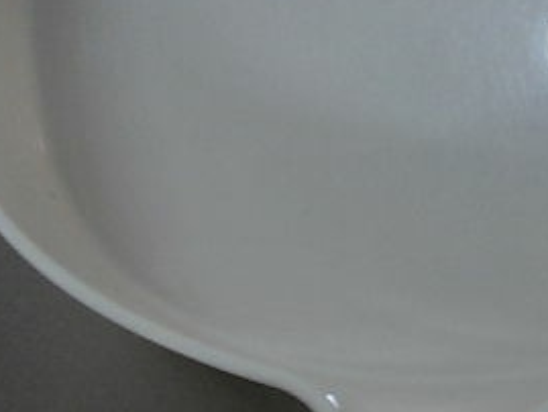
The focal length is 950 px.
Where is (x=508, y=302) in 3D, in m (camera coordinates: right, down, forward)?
(0.059, 0.024, 0.236)

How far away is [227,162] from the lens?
24.6 cm

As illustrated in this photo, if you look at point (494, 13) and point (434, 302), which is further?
point (494, 13)

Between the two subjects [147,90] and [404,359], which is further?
[147,90]

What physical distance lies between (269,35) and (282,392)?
9.4 cm

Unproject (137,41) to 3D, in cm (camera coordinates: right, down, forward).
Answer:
(-3.6, -4.3, 25.6)

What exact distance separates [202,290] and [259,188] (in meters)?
0.030

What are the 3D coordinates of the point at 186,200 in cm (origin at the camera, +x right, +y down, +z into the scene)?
(-2.2, -0.1, 24.3)

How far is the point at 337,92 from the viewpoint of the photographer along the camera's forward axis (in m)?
0.252

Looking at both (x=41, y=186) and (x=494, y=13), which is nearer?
(x=41, y=186)

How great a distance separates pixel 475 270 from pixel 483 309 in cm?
1.0

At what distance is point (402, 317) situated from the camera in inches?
9.24

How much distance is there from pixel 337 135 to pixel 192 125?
37 mm

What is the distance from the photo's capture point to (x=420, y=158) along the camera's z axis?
24.7 cm

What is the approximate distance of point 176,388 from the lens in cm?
23.0

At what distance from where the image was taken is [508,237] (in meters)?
0.241

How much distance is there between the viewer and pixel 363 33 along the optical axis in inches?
10.11

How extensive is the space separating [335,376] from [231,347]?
26 millimetres

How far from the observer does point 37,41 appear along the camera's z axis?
9.99 inches

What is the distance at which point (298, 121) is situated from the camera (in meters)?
0.250

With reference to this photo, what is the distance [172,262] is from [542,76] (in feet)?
0.358
